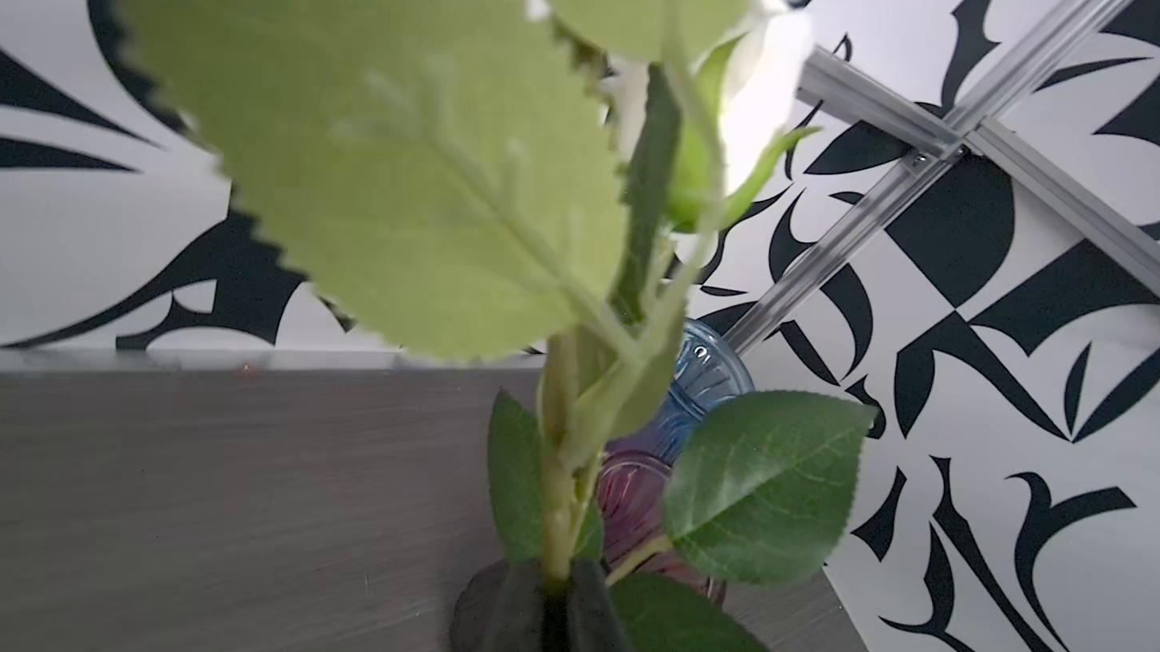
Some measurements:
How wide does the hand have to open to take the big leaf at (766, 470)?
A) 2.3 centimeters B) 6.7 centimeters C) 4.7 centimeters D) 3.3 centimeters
C
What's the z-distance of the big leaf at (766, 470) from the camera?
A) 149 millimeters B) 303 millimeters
A
